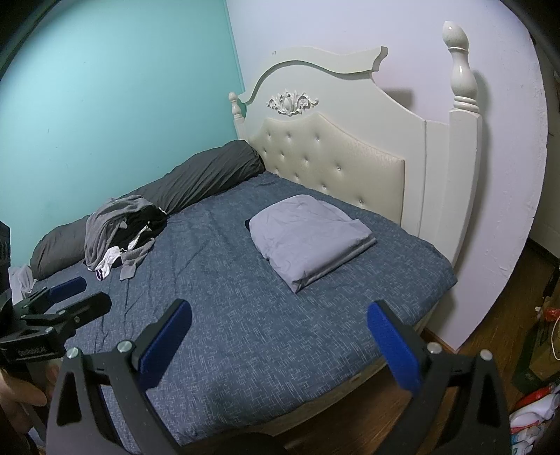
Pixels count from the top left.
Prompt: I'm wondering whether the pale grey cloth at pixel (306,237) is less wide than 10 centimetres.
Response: No

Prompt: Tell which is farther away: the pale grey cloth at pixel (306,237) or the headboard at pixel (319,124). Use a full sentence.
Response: Between the headboard at pixel (319,124) and the pale grey cloth at pixel (306,237), the one that lies farther from the camera is the headboard.

